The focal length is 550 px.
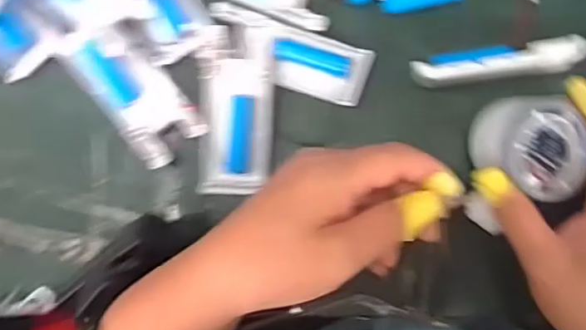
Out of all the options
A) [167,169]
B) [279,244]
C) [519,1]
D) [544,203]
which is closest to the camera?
[279,244]

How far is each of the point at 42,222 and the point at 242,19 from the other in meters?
0.184

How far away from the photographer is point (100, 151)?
40.1 centimetres

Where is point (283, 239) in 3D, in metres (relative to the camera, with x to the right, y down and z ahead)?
(-0.002, 0.034, 0.266)

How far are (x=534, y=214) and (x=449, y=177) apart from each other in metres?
0.053

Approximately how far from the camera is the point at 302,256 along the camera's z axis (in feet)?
0.859

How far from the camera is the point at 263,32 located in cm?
36.6

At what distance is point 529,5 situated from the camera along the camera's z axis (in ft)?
1.128

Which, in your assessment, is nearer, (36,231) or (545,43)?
(545,43)

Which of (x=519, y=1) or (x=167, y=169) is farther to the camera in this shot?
(x=167, y=169)

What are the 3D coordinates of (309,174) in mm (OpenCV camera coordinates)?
(9, 4, 265)

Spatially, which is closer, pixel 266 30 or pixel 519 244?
pixel 519 244

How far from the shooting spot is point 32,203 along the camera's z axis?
411 millimetres

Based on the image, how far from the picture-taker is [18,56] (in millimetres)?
400

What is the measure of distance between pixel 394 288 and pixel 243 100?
15.5 centimetres

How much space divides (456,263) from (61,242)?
25.7 centimetres

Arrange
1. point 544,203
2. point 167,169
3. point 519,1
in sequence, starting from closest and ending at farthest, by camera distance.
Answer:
1. point 544,203
2. point 519,1
3. point 167,169

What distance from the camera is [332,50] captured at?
362 mm

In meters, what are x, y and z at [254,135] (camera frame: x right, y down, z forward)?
(-0.022, -0.020, 0.373)

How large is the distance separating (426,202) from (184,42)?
0.196 metres

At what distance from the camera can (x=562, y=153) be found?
0.978 feet

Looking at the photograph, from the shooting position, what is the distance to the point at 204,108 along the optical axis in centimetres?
37.6

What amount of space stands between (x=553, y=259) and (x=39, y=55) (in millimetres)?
347
